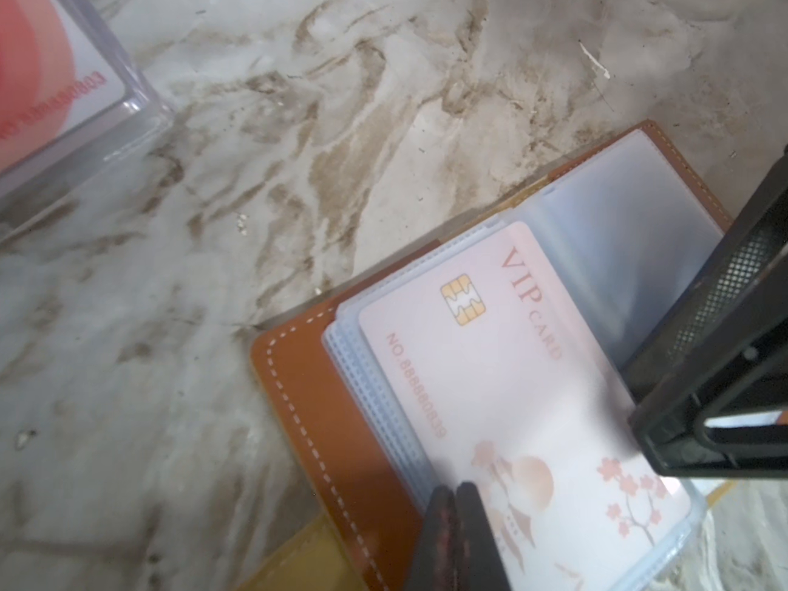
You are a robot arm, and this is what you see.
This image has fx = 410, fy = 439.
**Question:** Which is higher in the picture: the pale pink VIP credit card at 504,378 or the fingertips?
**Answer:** The pale pink VIP credit card at 504,378.

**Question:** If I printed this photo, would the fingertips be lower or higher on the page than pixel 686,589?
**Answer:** Higher.

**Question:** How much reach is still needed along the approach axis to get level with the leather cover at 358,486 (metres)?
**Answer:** Roughly 0.005 m.

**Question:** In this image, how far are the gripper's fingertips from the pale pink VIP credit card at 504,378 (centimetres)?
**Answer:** Approximately 3.3 cm.

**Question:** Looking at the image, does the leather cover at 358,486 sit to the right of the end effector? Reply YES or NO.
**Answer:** NO

